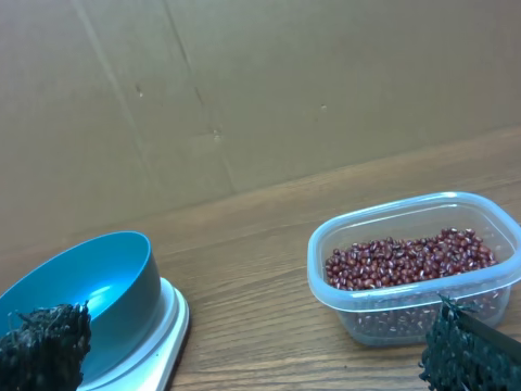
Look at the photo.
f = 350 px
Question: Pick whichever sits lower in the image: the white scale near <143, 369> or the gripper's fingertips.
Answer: The white scale near <143, 369> is lower in the image.

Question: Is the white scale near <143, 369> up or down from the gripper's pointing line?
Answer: To aim directly at the white scale near <143, 369>, the end effector must shift, in its own frame, down.

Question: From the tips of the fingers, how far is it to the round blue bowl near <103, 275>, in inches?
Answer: Looks like 14.4 inches.

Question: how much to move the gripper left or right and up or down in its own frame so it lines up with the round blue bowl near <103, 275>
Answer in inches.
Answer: The gripper should go 7.3 inches to the left and 7.2 inches down.

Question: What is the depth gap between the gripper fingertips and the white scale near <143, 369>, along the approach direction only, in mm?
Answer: About 148 millimeters.

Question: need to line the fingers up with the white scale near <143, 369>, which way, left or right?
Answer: Left!

